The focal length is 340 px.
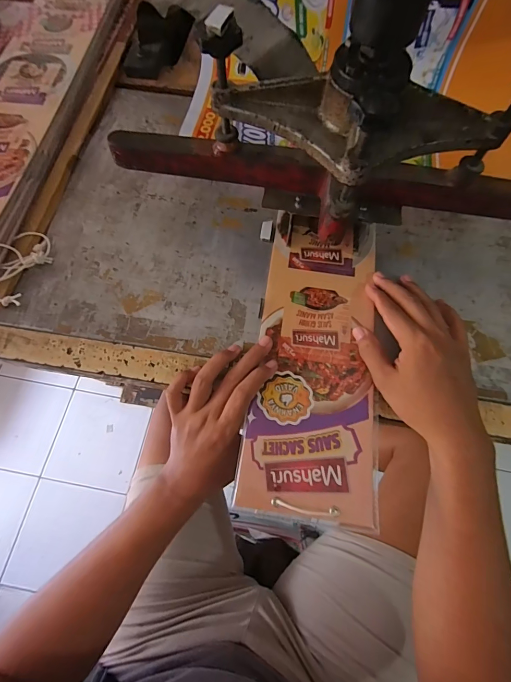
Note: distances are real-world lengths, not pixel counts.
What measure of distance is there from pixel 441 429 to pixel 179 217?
14.66 inches

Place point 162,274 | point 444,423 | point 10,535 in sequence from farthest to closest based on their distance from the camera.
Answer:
point 10,535, point 162,274, point 444,423

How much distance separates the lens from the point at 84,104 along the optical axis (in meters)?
0.48

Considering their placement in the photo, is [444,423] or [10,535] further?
[10,535]

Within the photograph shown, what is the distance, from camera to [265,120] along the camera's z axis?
29.4 centimetres

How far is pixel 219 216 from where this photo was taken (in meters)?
0.43

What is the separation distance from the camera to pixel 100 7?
537 millimetres

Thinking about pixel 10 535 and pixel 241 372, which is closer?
pixel 241 372

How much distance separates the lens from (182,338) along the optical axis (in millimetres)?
362

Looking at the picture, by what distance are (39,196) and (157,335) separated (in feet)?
0.80

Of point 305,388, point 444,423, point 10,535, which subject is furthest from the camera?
point 10,535

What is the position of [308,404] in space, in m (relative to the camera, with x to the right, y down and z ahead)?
(0.052, 0.063, 0.336)

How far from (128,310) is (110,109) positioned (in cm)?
33.9

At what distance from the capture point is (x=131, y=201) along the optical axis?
43.1cm

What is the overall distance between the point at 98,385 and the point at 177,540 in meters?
0.93

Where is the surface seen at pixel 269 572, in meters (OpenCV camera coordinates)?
(0.024, 0.387, 0.569)

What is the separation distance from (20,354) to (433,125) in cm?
45.5

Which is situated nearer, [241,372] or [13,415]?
[241,372]

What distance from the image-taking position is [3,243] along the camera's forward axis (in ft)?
1.24

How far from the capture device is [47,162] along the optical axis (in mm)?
430

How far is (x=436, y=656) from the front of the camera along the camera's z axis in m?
0.31

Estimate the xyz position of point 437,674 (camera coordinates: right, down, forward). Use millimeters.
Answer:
(164, 299, 307)

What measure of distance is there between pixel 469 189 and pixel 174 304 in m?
0.33
